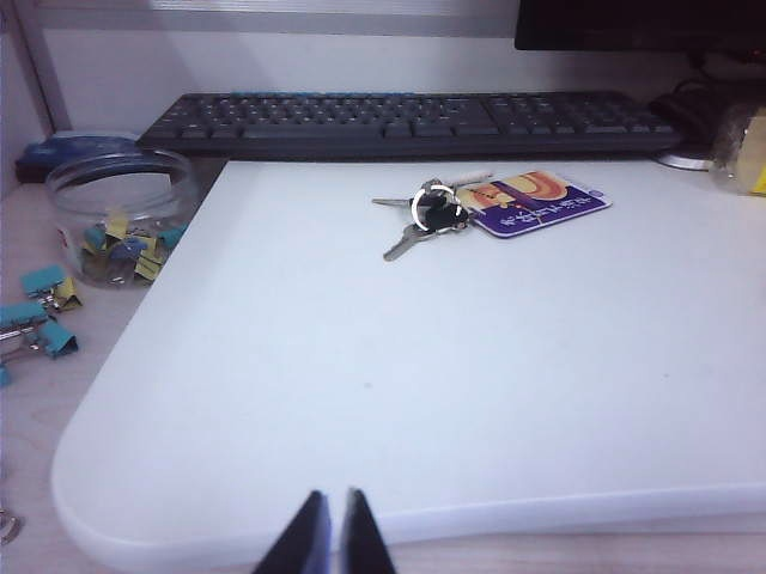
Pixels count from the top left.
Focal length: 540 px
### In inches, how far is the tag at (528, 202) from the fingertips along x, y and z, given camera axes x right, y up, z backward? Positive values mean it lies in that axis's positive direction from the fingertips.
[4.1, 3.9, -11.4]

